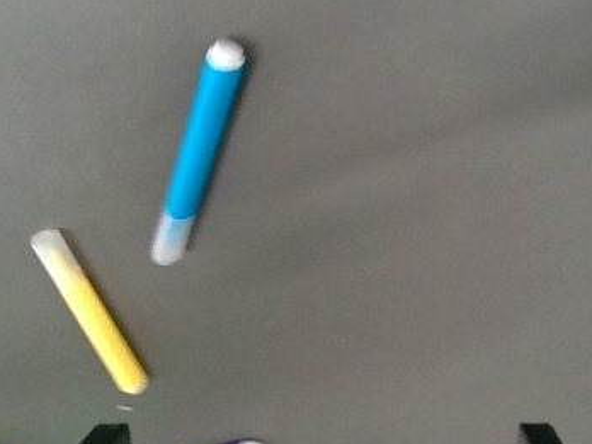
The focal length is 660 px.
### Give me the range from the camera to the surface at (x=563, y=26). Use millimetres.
247

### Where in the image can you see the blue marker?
(x=194, y=153)

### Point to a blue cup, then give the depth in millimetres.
Blue cup not visible.

